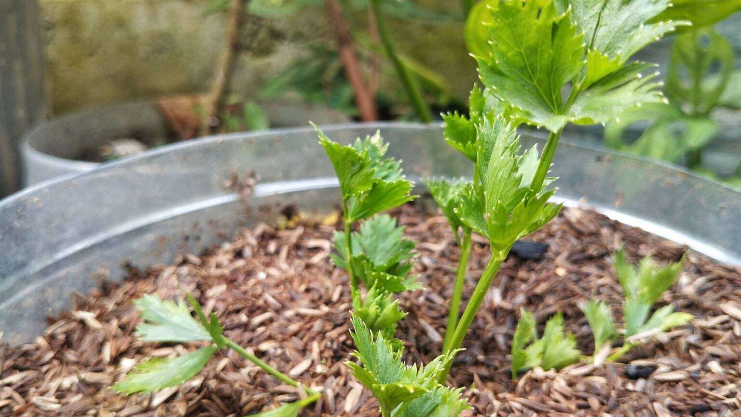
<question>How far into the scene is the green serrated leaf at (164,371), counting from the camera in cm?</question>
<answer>22.8 cm</answer>
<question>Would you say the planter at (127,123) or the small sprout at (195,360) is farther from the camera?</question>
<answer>the planter</answer>
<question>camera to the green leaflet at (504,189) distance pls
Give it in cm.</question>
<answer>20.7 cm</answer>
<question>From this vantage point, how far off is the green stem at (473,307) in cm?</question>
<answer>22.3 cm</answer>
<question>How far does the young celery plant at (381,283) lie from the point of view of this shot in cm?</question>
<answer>23.9 cm</answer>
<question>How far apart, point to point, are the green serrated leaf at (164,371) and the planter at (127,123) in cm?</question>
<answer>31.7 cm</answer>
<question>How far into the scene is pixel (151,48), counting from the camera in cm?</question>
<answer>53.7 cm</answer>
